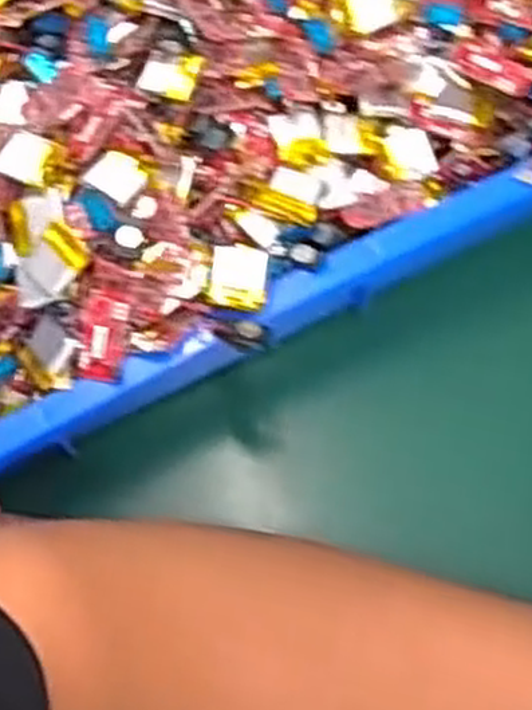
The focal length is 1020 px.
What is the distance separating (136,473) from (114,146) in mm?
129

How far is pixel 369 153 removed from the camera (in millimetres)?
372

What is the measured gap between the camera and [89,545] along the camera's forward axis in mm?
316

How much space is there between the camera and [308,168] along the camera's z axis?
14.36 inches

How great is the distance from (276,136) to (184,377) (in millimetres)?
101

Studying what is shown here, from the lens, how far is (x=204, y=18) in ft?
1.169

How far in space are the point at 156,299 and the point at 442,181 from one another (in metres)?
0.115

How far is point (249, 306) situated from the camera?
13.40 inches

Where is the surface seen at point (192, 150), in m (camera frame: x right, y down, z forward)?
(-0.027, -0.074, 0.359)

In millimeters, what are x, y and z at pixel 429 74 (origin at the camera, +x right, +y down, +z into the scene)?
(64, -110, 391)

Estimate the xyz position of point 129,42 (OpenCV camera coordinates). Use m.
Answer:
(-0.052, -0.119, 0.374)

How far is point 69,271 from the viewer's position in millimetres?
341

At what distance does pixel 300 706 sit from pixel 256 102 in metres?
0.204

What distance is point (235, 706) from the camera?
30.8cm

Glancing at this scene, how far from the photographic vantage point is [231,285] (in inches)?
13.39

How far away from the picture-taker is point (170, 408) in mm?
404

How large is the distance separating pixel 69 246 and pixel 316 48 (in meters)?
0.124

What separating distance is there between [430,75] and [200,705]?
0.788 ft
